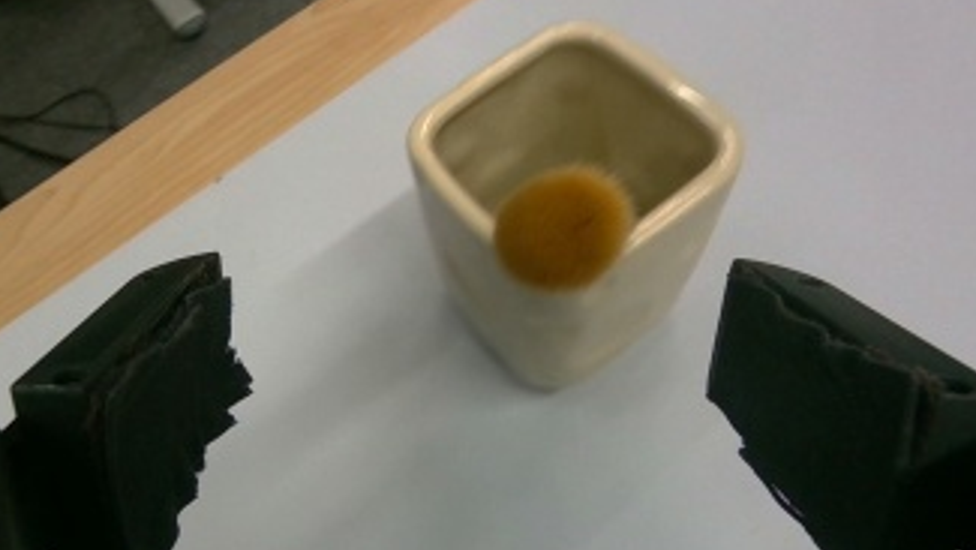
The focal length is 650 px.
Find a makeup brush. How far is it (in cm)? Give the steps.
Position in the image: (563, 220)
Edges: (513, 276), (611, 178)
Apparent size = sqrt((611 - 513)^2 + (276 - 178)^2) = 139 px
True size: about 2.8 cm
Depth = focal length * true size / apparent size = 650 * 2.8 / 139 = 13.1 cm
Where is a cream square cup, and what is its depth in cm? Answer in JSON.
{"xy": [578, 100], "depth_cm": 24.1}
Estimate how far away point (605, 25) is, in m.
0.356
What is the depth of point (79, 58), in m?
1.423
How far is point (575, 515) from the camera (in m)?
0.249
